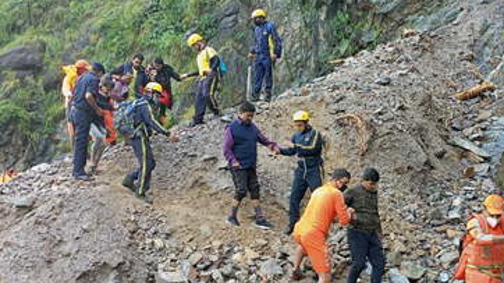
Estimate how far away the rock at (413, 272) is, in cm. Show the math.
Endpoints: (400, 265), (423, 276)
Physical size ≈ 31.4 cm
Size in pixels = √((423 − 400)² + (276 − 265)²) = 25 px
Focal length ≈ 530 px
Distance = focal length × physical size ÷ size in pixels = 530 × 31.4 ÷ 25 = 665.7 cm
